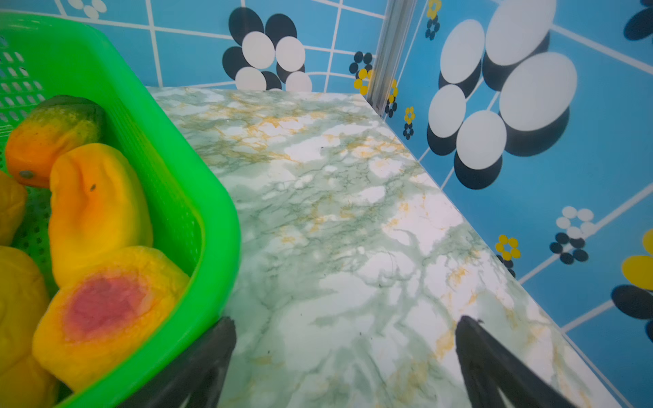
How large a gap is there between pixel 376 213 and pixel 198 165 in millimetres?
188

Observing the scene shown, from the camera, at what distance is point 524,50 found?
26.6 centimetres

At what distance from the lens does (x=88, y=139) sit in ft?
0.661

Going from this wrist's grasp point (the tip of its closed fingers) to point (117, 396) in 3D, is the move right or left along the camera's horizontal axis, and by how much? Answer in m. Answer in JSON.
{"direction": "left", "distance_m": 0.065}

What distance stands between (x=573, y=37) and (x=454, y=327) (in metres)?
0.290

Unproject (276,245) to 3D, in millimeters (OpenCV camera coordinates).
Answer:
(-63, 42, 215)

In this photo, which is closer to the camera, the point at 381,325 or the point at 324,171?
the point at 381,325

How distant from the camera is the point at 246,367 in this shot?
151 mm

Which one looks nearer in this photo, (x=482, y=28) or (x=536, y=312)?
(x=536, y=312)

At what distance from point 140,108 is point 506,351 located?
234mm

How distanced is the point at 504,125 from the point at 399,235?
7.79 inches

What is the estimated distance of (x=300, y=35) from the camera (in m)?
0.412

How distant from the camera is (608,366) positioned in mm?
225

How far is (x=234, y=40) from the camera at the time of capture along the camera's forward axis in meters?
0.386

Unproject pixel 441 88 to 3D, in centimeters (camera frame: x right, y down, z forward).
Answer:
(16.1, -17.0, 37.8)

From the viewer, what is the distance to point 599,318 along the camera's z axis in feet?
0.751

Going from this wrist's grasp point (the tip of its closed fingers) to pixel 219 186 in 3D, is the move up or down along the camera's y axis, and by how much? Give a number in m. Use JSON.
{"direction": "up", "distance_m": 0.057}

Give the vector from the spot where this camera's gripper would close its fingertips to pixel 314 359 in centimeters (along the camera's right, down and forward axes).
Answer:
(-2.0, 5.7, 6.7)

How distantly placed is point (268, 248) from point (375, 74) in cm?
42.3

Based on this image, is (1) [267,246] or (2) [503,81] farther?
(2) [503,81]

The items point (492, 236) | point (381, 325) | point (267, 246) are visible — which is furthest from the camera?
point (492, 236)

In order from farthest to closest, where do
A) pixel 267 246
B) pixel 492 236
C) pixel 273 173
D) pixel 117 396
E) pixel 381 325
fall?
pixel 492 236, pixel 273 173, pixel 267 246, pixel 381 325, pixel 117 396

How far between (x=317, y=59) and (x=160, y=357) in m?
0.481

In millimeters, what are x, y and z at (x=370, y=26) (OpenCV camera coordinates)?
(50, -309, 437)

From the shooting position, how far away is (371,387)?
0.517ft

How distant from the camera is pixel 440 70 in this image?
0.378 m

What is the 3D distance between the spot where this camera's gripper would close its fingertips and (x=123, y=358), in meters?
0.094
